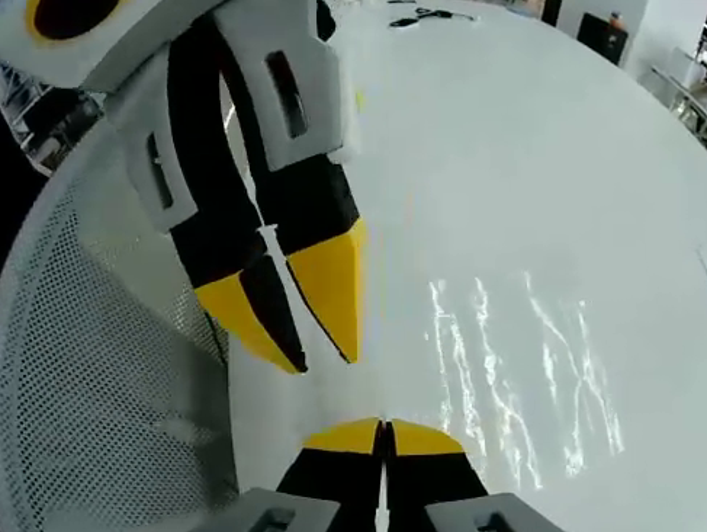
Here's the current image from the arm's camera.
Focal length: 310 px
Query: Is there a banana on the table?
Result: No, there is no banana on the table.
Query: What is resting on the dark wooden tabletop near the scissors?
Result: The tabletop is not dark wood; it is white and shiny.
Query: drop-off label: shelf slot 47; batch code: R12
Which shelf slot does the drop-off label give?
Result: The drop-off label gives shelf slot 47.
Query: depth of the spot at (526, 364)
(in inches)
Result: 7.4 inches
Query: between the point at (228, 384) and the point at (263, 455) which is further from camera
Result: the point at (228, 384)
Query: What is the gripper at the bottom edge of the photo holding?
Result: The gripper at the bottom edge is not holding anything.
